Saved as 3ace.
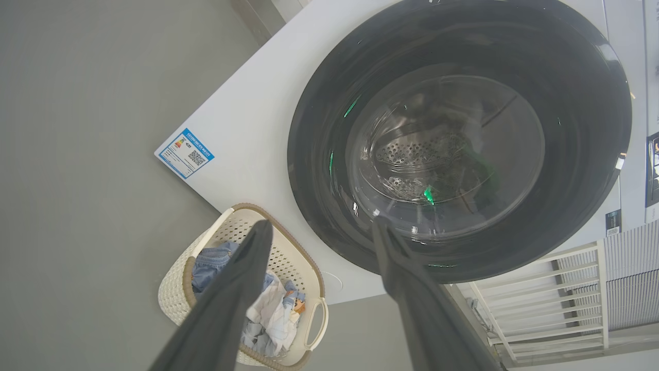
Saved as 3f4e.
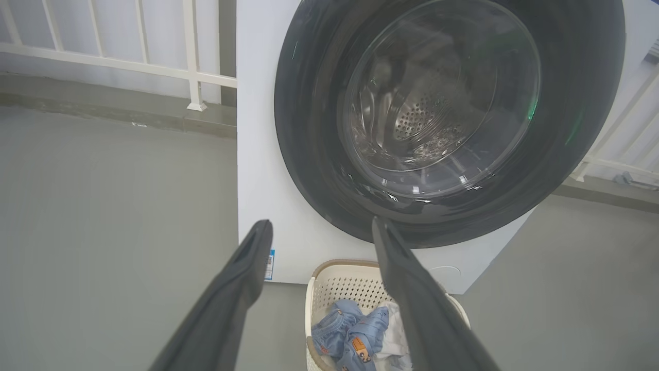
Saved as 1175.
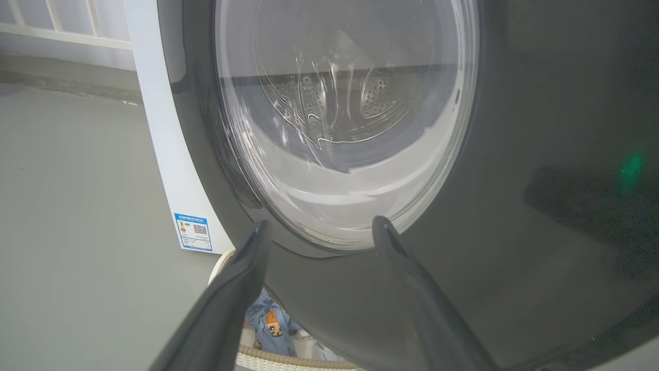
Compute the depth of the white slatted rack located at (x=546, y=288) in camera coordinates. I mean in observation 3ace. Approximately 1572 millimetres
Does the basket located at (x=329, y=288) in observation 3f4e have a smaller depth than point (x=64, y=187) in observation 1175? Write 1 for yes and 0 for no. 1
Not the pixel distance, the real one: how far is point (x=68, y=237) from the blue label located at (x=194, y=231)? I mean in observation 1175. Approximately 316 millimetres
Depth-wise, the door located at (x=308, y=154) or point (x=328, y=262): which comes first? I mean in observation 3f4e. The door located at (x=308, y=154)
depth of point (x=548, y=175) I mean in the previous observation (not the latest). Approximately 409 millimetres
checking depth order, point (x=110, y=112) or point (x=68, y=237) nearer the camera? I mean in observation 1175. Point (x=68, y=237)
